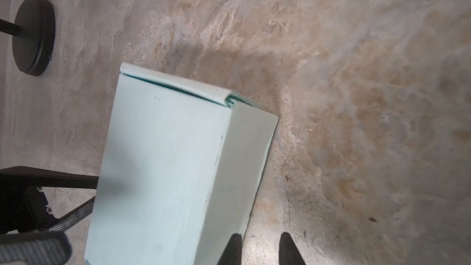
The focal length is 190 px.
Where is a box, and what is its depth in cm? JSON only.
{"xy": [189, 135], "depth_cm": 10.5}
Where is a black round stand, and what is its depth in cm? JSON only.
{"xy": [37, 55], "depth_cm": 28.2}
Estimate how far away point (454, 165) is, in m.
0.088
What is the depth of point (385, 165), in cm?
10.0
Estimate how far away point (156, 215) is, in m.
0.115
